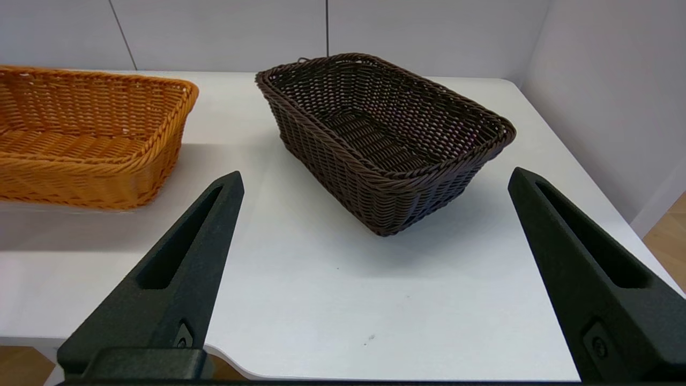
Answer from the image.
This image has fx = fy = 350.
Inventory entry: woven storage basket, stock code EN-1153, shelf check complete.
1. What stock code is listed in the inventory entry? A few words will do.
Stock code EN-1153
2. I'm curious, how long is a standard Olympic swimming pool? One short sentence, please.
A standard Olympic swimming pool is 50 metres long.
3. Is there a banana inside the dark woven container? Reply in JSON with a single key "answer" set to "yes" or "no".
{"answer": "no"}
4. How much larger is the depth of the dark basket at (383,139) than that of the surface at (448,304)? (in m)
0.211 meters
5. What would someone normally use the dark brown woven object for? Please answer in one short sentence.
It is normally used for holding or storing things, such as bread, fruit or small household items.
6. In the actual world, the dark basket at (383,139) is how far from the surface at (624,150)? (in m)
0.319 meters
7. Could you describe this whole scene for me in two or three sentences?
Two woven baskets, one orange-tan and one dark brown, sit on a white tabletop with pale panels behind it. The dark one is turned at an angle, and the lighter one is cut off by the left edge of the photo. Two black gripper fingers reach in from the bottom of the view.
